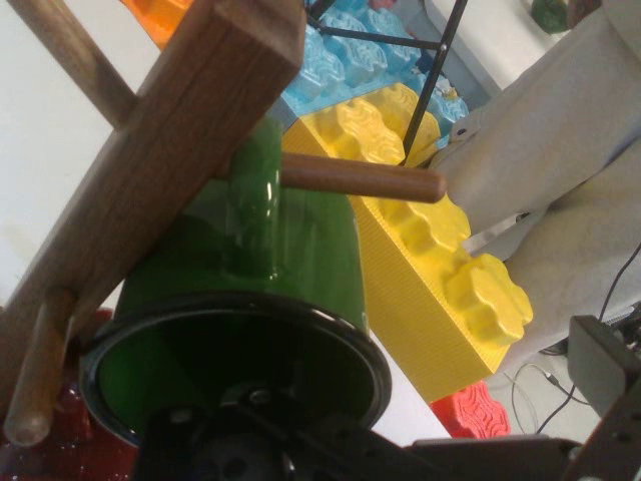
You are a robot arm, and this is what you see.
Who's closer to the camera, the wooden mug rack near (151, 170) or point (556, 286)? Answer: the wooden mug rack near (151, 170)
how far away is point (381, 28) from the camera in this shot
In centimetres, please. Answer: 109.7 centimetres
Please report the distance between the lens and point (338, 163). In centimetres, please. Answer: 15.9 centimetres
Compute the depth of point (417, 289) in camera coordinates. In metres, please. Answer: 0.841 metres
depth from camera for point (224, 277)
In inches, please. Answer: 6.0 inches
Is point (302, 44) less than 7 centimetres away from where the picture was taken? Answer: no
